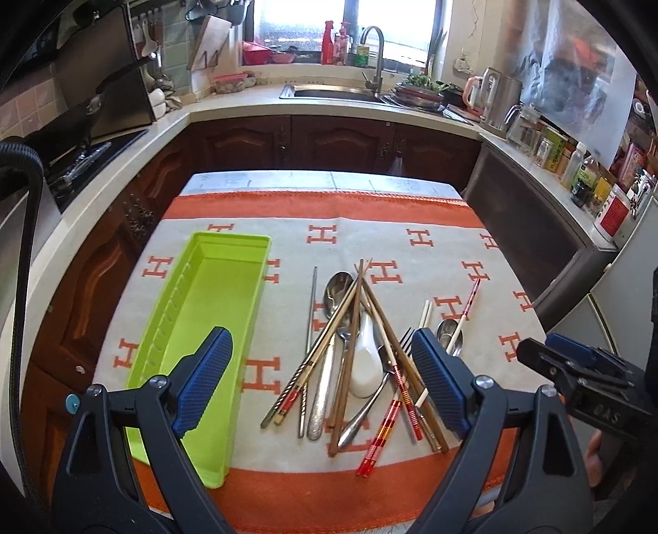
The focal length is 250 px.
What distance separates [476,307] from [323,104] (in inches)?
28.31

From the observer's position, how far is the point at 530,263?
0.595 meters

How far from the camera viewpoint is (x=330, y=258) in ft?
1.231

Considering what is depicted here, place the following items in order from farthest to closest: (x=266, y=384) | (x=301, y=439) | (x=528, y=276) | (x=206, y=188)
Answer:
1. (x=528, y=276)
2. (x=206, y=188)
3. (x=266, y=384)
4. (x=301, y=439)

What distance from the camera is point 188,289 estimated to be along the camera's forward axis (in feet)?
1.009

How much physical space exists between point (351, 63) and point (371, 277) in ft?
4.152

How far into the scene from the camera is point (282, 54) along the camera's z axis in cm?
96.2

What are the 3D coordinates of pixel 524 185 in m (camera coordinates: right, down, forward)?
(0.647, -0.236, 0.597)

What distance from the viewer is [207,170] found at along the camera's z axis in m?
0.819

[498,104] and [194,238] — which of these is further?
[498,104]

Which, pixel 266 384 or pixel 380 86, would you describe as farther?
pixel 380 86

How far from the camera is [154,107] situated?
57.1cm

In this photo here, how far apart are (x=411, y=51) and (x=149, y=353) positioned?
1.647 metres

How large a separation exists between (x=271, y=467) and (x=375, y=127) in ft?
2.995

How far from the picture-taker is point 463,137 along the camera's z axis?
2.585ft

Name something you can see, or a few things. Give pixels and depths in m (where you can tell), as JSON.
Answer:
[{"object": "stove", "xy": [82, 160]}, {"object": "table", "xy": [321, 181], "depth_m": 0.536}, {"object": "white ceramic spoon", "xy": [366, 362], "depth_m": 0.250}, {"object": "empty lime-green tray", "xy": [198, 329], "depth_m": 0.272}]

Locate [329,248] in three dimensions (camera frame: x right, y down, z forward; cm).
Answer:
(0.9, -1.5, 38.7)

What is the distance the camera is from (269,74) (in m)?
1.005
